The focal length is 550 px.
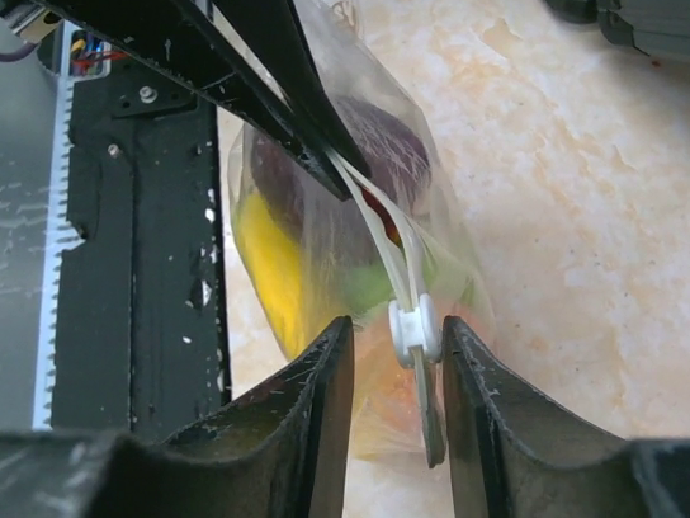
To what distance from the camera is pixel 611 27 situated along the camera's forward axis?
1.229 ft

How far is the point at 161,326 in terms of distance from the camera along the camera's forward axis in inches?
15.89

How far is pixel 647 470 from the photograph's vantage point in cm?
3.1

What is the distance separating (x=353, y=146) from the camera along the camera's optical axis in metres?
0.150

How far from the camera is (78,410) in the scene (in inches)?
15.29

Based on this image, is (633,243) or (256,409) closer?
(256,409)

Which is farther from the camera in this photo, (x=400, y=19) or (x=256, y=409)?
(x=400, y=19)

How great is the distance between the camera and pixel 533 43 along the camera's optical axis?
0.440 metres

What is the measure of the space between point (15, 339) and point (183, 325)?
4.68 inches

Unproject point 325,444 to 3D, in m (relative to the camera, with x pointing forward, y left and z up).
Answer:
(0.088, 0.003, -0.029)

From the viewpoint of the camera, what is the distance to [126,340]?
1.312ft

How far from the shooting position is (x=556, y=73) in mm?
426

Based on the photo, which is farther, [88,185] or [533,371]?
[88,185]

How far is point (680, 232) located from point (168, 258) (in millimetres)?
373

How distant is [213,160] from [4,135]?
18.0 centimetres

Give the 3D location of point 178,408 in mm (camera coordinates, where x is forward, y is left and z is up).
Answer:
(382, 109, -99)

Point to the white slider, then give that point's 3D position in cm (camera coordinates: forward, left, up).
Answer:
[414, 330], at (13.0, -1.7, -1.7)

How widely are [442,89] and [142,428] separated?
33.2 cm
